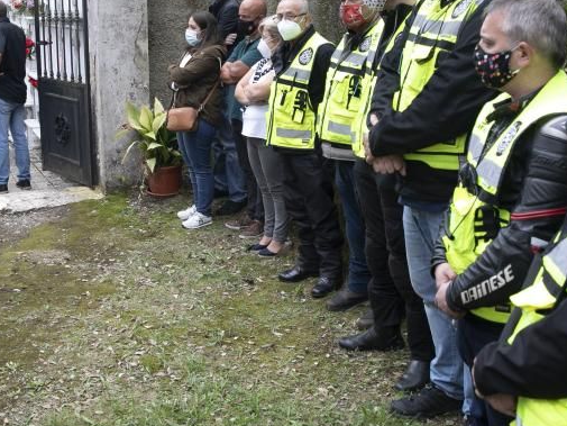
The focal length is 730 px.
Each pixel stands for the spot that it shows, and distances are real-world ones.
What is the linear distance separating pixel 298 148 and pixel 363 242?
2.53 feet

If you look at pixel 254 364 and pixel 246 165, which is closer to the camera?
pixel 254 364

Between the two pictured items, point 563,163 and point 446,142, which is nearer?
point 563,163

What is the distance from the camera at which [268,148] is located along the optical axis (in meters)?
5.24

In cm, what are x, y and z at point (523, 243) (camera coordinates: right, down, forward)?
(72, 9, 220)

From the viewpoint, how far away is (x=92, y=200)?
7.29 m

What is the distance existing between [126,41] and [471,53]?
4.80m

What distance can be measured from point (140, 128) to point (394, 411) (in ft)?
14.1

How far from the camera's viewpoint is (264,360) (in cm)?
419

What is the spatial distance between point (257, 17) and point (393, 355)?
3005 mm

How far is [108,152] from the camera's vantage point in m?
7.30

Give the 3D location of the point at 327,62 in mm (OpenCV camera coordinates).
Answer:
(293, -1011, 4810)

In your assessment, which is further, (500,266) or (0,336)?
(0,336)

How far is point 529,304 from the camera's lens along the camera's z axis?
71.4 inches

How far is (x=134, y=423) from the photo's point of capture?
3.57m

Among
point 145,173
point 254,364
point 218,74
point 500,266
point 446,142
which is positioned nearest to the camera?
point 500,266

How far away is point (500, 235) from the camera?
229 centimetres

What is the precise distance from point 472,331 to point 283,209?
315cm

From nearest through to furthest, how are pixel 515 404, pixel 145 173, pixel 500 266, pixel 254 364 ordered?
1. pixel 515 404
2. pixel 500 266
3. pixel 254 364
4. pixel 145 173

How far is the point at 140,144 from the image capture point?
7.06 metres

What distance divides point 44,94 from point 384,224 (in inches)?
225

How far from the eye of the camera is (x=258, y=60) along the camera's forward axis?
5668 millimetres

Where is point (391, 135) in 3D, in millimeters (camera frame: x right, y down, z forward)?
(482, -348, 3229)
